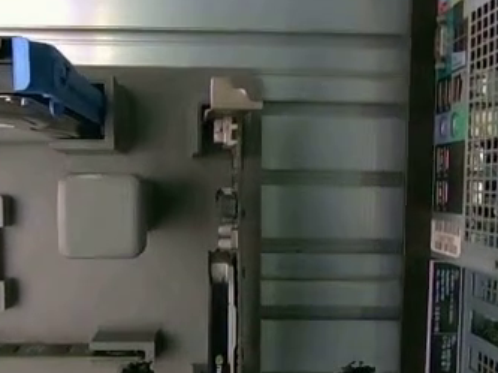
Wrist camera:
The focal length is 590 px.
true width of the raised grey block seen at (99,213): 3.0 centimeters
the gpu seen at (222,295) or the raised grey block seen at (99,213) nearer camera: the raised grey block
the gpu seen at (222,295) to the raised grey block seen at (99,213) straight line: 8.8 centimeters
